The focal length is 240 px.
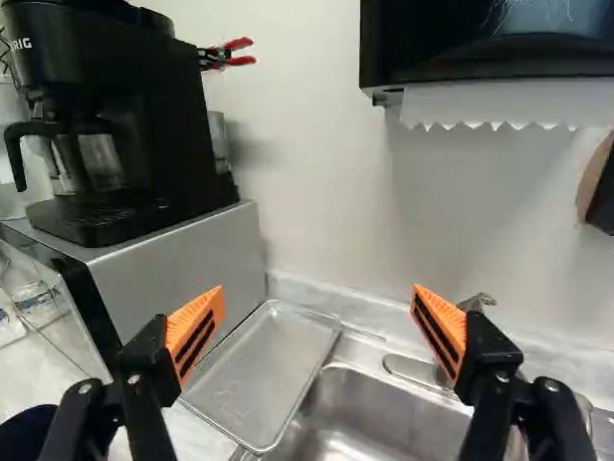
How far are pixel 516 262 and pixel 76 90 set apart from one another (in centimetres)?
75.7

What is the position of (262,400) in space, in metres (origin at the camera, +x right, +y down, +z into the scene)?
(-0.086, 0.327, 0.448)

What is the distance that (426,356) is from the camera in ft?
1.739

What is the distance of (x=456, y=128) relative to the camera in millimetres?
415

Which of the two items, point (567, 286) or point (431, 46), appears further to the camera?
point (567, 286)

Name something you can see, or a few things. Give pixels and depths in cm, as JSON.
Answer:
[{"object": "paper towel dispenser", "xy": [496, 49], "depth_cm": 20.6}, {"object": "coffee maker", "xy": [108, 118], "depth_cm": 39.1}, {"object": "metal tray", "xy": [261, 371], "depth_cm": 50.7}]

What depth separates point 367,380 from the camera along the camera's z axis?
0.499 metres

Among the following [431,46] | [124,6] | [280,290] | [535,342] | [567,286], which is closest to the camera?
[431,46]

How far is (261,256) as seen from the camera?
63.9 cm

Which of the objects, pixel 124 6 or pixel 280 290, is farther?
pixel 280 290

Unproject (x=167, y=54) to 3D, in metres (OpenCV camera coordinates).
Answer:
(-0.223, -0.282, 0.390)

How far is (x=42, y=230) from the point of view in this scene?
411 millimetres

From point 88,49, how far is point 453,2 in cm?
41.9

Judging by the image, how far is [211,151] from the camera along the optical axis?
0.487m

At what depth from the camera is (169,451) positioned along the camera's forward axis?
0.257 ft

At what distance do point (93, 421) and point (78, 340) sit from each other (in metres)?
0.377

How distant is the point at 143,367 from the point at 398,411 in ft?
1.829

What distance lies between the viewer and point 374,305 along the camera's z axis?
1.918ft
